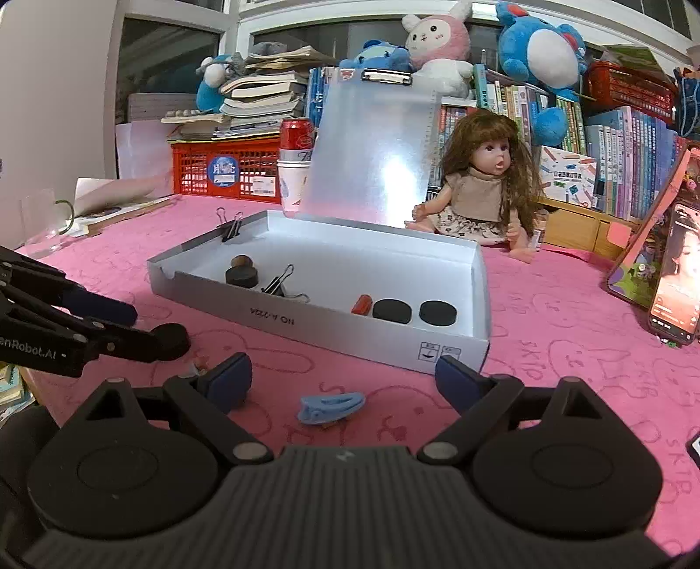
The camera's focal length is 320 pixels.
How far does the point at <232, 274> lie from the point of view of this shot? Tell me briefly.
Somewhere near 308 millimetres.
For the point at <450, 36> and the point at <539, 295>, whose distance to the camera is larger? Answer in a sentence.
It would be the point at <450, 36>.
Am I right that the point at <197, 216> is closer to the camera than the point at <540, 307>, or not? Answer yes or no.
no
